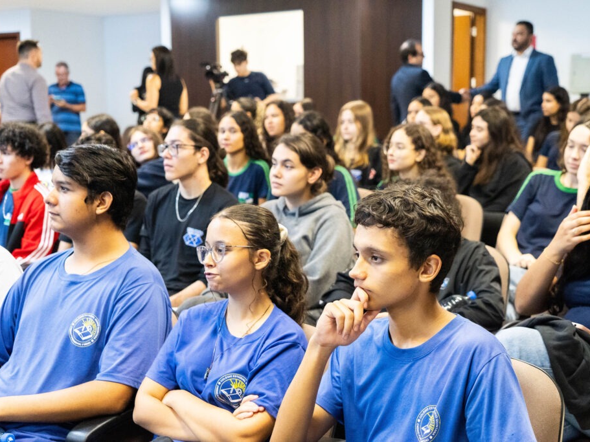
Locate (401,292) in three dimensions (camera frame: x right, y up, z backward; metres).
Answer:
(0.21, -0.14, -1.37)

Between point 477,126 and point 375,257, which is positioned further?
point 477,126

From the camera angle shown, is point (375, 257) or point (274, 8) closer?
point (375, 257)

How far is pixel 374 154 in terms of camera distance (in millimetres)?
4936

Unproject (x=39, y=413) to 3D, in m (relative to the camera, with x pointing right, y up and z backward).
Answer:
(-0.62, -0.47, -1.75)

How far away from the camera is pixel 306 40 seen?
8796mm

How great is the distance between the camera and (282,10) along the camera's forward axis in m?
8.91

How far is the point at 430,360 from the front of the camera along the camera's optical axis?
136 centimetres

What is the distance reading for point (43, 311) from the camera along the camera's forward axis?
1.91 meters

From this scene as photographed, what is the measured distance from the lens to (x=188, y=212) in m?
3.10

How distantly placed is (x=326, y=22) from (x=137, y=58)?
6008mm

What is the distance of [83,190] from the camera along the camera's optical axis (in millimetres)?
1961

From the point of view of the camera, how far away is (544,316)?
1929 millimetres

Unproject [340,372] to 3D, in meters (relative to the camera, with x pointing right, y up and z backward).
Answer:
(0.09, -0.32, -1.49)

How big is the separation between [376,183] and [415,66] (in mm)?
2738

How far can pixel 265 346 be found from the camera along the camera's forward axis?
5.52ft

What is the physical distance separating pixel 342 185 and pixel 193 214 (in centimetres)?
99

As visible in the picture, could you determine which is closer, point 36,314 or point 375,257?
point 375,257

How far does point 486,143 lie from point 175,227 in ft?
6.98

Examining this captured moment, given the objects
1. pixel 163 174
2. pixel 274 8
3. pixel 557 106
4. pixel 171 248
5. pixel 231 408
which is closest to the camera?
pixel 231 408

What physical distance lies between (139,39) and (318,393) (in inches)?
504

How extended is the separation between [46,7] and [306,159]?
10484 mm

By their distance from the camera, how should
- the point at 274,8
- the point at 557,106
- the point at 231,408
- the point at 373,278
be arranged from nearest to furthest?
the point at 373,278
the point at 231,408
the point at 557,106
the point at 274,8
